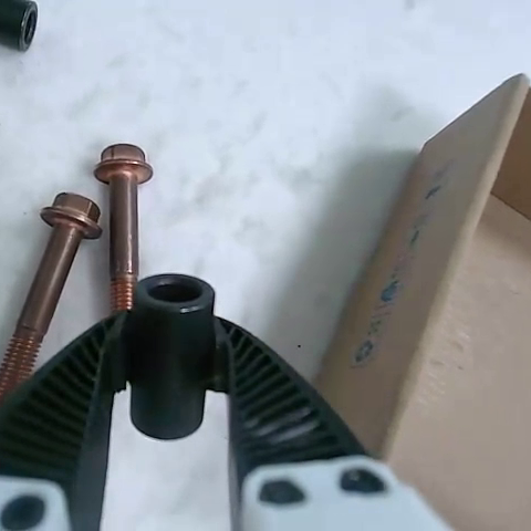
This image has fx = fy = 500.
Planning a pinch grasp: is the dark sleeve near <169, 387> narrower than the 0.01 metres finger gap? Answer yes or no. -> no
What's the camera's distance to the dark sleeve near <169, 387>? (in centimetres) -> 12.4 centimetres
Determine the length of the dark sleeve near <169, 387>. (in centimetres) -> 4.3 centimetres
